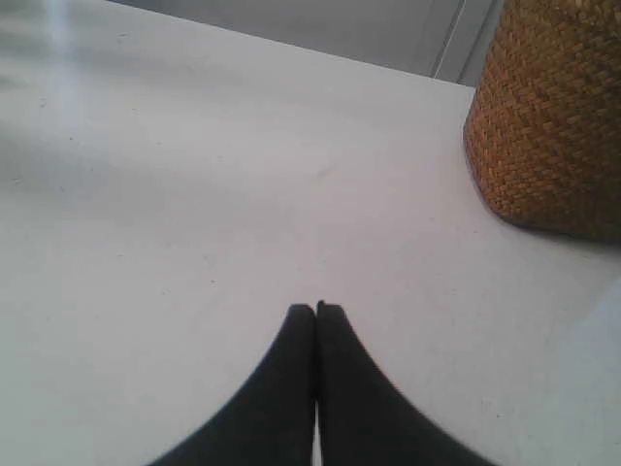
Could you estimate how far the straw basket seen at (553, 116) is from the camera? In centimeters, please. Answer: I'd estimate 37.3cm.
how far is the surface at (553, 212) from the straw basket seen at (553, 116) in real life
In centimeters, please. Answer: Just about 8.8cm.
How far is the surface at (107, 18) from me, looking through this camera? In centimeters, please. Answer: About 63.4cm.
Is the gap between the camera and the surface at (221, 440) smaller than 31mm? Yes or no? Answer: no
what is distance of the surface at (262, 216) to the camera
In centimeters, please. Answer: That's 37.6cm.
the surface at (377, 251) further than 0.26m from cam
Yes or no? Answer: yes
